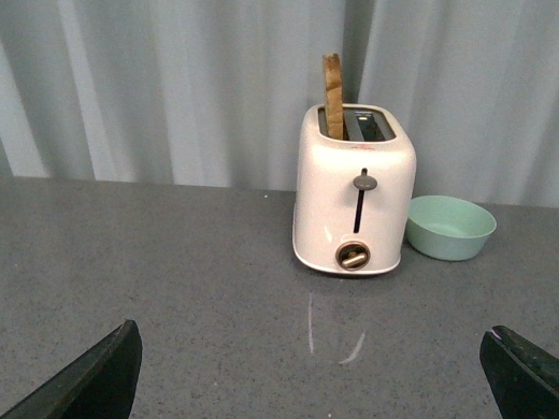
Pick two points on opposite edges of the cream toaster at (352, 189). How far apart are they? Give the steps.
True size: about 12.7 cm
Edges: (297, 184), (410, 195)
Size in pixels = sqrt((410 - 297)^2 + (195 - 184)^2) = 114 px
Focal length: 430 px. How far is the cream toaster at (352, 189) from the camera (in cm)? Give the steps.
Depth = focal length * true size / size in pixels = 430 * 12.7 / 114 = 47.9 cm
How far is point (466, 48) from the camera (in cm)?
60.6
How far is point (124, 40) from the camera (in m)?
0.643
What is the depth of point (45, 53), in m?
0.660
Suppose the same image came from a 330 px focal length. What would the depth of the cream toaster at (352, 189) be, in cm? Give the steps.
Depth = focal length * true size / size in pixels = 330 * 12.7 / 114 = 36.8 cm
